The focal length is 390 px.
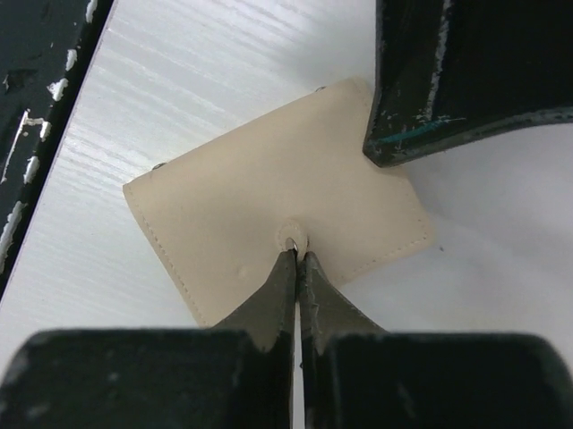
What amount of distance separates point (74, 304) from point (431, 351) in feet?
0.57

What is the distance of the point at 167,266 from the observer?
153mm

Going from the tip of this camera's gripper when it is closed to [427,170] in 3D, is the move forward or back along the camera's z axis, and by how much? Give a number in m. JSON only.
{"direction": "forward", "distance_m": 0.026}

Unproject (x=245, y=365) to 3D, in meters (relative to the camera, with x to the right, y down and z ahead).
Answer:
(-0.004, 0.014, 0.036)

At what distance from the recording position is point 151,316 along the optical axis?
0.575ft

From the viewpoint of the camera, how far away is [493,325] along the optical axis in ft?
0.64

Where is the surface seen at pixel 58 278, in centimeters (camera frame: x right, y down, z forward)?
(-9.7, 2.7, 16.8)

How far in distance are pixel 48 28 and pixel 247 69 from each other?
2.97 inches

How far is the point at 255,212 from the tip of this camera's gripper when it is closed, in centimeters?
2.5

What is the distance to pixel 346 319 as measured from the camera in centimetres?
8.2

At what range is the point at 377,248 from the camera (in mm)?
160

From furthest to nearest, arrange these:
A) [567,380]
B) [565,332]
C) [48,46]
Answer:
[565,332] > [48,46] > [567,380]

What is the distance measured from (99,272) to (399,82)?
0.14 metres

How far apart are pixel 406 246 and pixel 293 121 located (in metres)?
0.07

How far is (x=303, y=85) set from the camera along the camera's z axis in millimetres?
163

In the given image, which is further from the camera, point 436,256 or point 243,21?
point 436,256

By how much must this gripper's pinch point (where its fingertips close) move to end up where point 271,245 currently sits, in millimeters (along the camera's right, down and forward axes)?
(-10, -5, 7)

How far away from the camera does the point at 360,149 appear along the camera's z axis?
0.15 meters

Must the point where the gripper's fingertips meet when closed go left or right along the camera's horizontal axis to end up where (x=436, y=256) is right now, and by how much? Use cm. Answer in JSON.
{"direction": "right", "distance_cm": 6.8}

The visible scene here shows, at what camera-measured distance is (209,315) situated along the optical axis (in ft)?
0.52

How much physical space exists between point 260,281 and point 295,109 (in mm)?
70

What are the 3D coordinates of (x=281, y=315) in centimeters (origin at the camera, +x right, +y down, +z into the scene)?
(-0.1, 2.2, 8.6)

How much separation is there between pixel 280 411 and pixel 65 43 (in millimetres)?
156

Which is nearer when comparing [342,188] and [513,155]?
[342,188]

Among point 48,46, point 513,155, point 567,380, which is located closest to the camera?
point 567,380

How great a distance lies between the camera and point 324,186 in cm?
15.5

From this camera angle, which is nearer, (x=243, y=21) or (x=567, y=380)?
(x=567, y=380)
